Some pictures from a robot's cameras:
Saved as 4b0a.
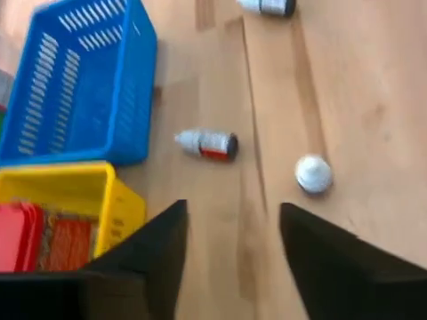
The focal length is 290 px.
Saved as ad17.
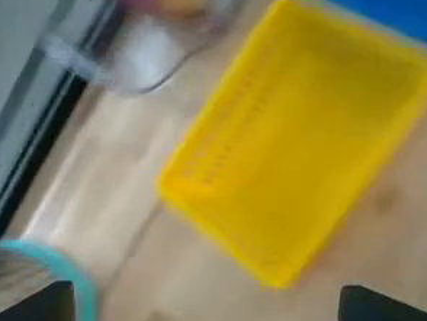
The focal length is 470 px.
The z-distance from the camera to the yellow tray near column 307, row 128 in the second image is 13.0 inches.
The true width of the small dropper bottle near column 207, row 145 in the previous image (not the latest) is 0.8 inches.
